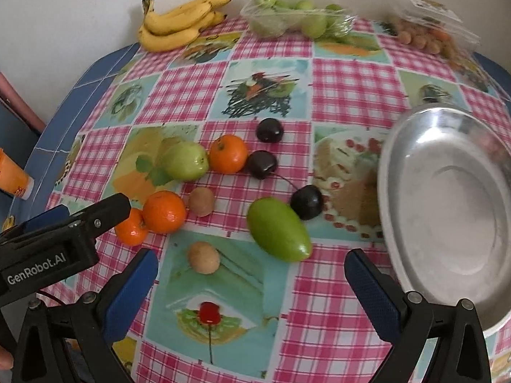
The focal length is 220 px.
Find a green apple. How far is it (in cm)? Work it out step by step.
Pixel: (185, 161)
Edge pixels: (177, 143), (193, 180)
Apparent span = sqrt((193 - 177)**2 + (180 - 143)**2) = 40 px
Physical span ~ 3.7 cm
Depth = focal length * physical span / apparent span = 220 * 3.7 / 40 = 20.4 cm
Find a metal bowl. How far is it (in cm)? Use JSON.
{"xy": [438, 146], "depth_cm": 16.9}
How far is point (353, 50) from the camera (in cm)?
25.5
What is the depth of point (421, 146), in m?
0.172
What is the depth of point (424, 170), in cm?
16.6
